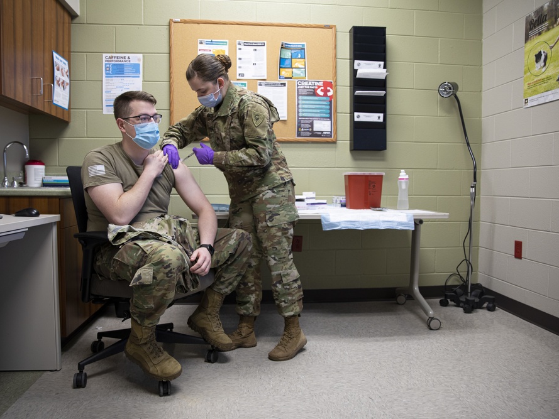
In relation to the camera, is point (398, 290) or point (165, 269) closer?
point (165, 269)

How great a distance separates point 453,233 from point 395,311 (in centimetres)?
78

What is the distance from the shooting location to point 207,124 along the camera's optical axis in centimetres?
206

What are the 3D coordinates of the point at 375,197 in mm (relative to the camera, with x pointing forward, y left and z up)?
(2462, -598, 75)

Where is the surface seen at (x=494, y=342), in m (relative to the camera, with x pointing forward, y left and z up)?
(2.09, -1.14, -0.70)

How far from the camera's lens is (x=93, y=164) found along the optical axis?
1.61 m

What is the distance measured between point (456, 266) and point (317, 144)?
139 cm

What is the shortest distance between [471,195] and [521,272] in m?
0.57

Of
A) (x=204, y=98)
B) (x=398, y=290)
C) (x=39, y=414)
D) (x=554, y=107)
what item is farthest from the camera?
(x=398, y=290)

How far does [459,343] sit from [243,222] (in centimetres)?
130

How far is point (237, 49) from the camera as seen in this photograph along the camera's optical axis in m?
2.64

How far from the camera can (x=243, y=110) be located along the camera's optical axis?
6.27 ft

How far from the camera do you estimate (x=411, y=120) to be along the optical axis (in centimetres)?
284

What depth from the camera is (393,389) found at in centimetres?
160

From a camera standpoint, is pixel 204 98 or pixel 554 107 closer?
pixel 204 98

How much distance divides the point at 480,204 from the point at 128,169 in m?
2.48

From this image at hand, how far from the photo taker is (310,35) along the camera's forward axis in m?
2.68

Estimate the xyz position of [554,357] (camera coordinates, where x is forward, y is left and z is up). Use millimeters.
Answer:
(1893, -1316, -709)

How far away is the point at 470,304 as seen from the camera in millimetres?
2606

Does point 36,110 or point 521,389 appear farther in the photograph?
point 36,110

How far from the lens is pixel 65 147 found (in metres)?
2.57

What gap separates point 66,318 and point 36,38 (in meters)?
1.53

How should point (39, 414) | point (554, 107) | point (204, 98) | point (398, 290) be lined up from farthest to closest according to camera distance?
point (398, 290) → point (554, 107) → point (204, 98) → point (39, 414)
